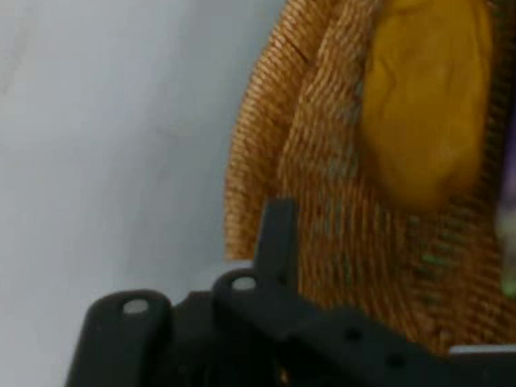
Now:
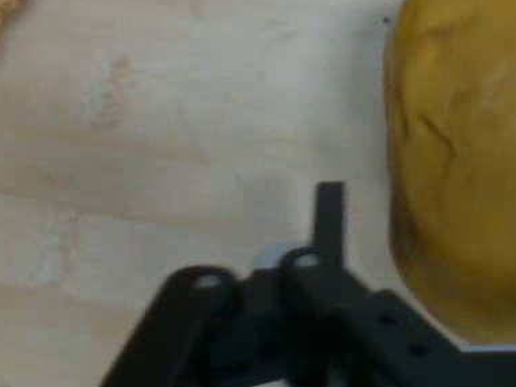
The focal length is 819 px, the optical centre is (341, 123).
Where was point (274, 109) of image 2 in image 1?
out of view
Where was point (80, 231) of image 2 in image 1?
out of view
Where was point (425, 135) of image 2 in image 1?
moved
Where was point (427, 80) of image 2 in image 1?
moved
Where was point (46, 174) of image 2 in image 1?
out of view
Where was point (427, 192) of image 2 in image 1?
moved
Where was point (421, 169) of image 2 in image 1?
moved
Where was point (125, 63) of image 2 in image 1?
out of view
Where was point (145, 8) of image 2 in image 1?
out of view
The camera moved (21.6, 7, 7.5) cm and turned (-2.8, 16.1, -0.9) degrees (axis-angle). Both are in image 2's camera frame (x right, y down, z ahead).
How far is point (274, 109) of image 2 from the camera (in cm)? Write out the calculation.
Match in image 1: out of view, so can't triangulate
Depth by eye ≈ 24.0 cm
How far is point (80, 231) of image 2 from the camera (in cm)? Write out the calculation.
Match in image 1: out of view, so can't triangulate
Depth by eye ≈ 23.4 cm
